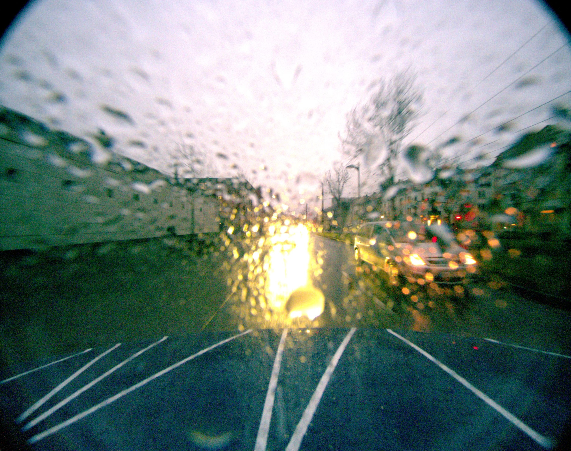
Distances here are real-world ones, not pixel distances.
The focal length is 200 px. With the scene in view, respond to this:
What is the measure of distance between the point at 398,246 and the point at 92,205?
55.0 feet

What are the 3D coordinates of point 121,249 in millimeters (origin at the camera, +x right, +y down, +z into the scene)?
(-10165, 1322, 12358)

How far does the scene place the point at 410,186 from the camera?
63.1 meters

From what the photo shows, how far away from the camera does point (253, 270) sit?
760 centimetres

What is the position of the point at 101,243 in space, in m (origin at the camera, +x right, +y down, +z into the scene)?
(-12.02, 1.05, 13.00)

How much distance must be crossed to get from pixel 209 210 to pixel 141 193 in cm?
1394

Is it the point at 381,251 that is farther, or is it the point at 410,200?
the point at 410,200

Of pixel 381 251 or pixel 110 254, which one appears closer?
pixel 381 251

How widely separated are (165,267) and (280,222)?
27.3 ft

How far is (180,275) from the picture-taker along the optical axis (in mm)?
6531

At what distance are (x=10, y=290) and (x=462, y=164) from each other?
30530mm

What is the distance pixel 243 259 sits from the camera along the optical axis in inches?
393

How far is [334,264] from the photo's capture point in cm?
820

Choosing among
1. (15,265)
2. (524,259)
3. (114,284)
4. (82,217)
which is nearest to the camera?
(114,284)

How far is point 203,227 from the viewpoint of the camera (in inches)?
1126

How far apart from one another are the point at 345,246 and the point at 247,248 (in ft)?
22.8

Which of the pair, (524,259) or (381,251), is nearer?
(381,251)

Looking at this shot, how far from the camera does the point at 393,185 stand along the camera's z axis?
11121 millimetres

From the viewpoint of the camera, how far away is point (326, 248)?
44.5ft

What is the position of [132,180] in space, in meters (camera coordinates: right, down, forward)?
(-12.03, -3.66, 15.67)

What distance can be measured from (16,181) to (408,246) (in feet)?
52.5

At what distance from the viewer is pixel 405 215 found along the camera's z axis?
62043 millimetres

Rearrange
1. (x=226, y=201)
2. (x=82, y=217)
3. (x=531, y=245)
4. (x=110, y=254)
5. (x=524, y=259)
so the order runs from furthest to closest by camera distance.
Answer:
(x=226, y=201), (x=531, y=245), (x=82, y=217), (x=110, y=254), (x=524, y=259)
